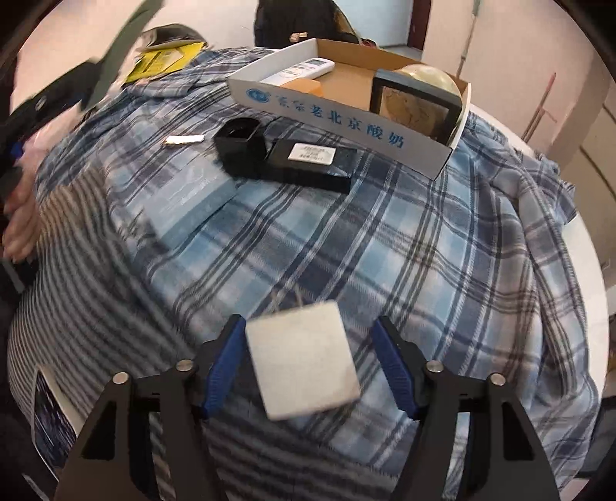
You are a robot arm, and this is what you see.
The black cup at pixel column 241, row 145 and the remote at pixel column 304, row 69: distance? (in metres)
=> They're about 0.191 metres apart.
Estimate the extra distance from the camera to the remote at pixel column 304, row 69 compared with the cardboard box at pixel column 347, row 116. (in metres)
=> Just about 0.066 metres.
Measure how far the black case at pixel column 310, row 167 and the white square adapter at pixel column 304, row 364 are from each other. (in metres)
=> approx 0.124 metres
